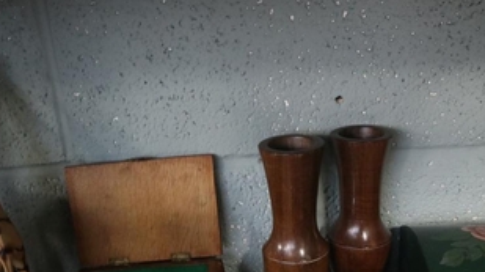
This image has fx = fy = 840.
1. Say the depth of the wooden box lid @ (145, 209). Measure in m.
0.82 m
2. What's the z-distance of the surface at (110, 213) from the camera? Measure in m.
0.82 m
3. Find the depth of the surface at (302, 16). Measure in m.
0.78 m
4. What's the camera's distance to the surface at (164, 55)? Measure in m.
0.80 m
5. How far from the open wooden box @ (145, 269) is the wooden box lid @ (145, 209)? Measure in m.
0.06 m
